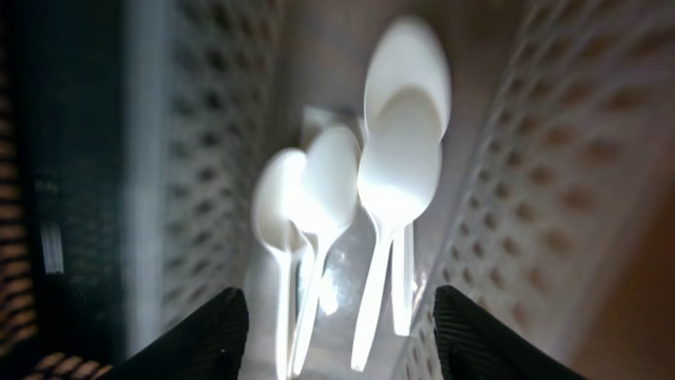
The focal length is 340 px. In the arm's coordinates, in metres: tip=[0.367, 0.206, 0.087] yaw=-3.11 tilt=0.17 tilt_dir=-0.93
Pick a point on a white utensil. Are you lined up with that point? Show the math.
White utensil: at (324, 214)
Where the gripper would land: (350, 212)
Error right in the image ≈ -0.012 m
Error up in the image ≈ 0.000 m
Image right, in the arm's axes = (cos(yaw), sin(yaw)) = (cos(-3.11), sin(-3.11)) = (-1.000, -0.032)
Image up, in the arm's axes = (-sin(yaw), cos(yaw)) = (0.032, -1.000)
Move = error right * image right + error up * image up = -0.012 * (-1.000, -0.032) + 0.000 * (0.032, -1.000) = (0.012, 0.000) m
Goal = tip + move = (0.367, 0.206) + (0.012, 0.000) = (0.379, 0.206) m
Distance to move = sqrt(0.012^2 + 0.000^2) = 0.012 m
Lined up (within 0.02 m)? 0.012 < 0.02, so yes
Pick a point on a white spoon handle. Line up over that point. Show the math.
White spoon handle: at (371, 301)
Where the gripper would land: (350, 212)
Error right in the image ≈ 0.013 m
Error up in the image ≈ -0.062 m
Image right, in the arm's axes = (cos(yaw), sin(yaw)) = (cos(-3.11), sin(-3.11)) = (-1.000, -0.032)
Image up, in the arm's axes = (-sin(yaw), cos(yaw)) = (0.032, -1.000)
Move = error right * image right + error up * image up = 0.013 * (-1.000, -0.032) + (-0.062) * (0.032, -1.000) = (-0.015, 0.062) m
Goal = tip + move = (0.367, 0.206) + (-0.015, 0.062) = (0.352, 0.268) m
Distance to move = sqrt((-0.015)^2 + 0.062^2) = 0.064 m
Lined up already (within 0.02 m)? 0.064 >= 0.02, so no
